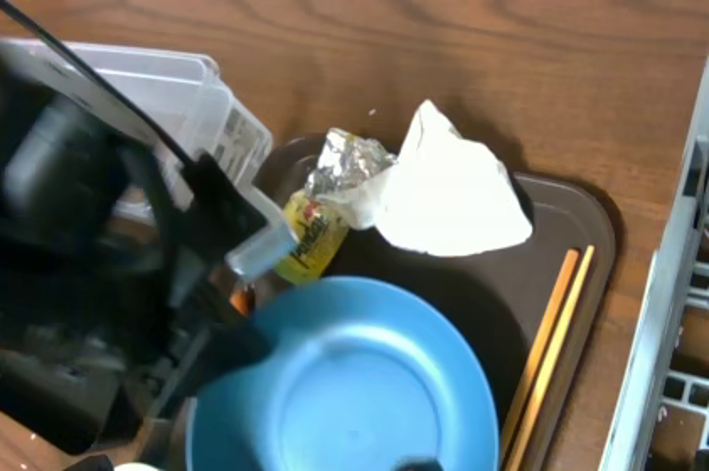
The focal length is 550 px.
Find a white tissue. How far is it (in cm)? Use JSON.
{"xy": [452, 216], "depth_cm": 38.2}
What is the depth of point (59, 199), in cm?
21.8
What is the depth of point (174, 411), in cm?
30.0
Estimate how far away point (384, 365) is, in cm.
38.7
